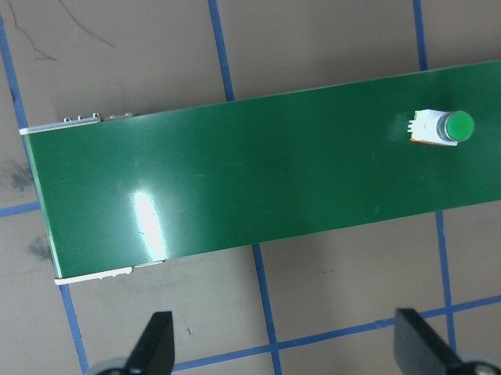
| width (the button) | 34mm |
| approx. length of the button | 62mm |
